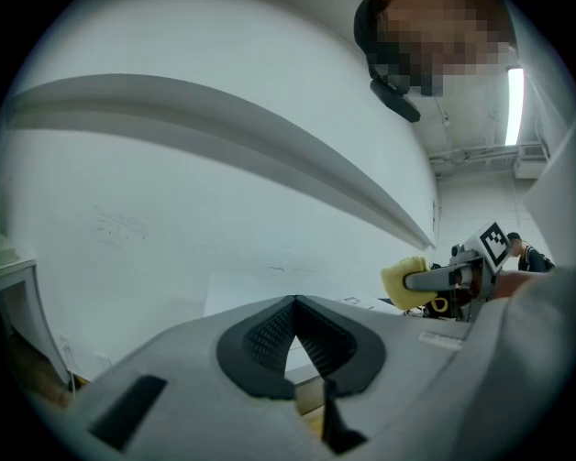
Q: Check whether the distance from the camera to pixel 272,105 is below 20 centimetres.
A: No.
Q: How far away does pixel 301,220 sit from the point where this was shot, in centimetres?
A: 60.6 centimetres.
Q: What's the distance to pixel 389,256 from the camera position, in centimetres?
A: 102.7 centimetres.
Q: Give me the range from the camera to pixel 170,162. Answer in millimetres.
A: 363 millimetres.
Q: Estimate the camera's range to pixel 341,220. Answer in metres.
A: 0.725 metres.
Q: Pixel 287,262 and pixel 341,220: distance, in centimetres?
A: 38.2 centimetres.
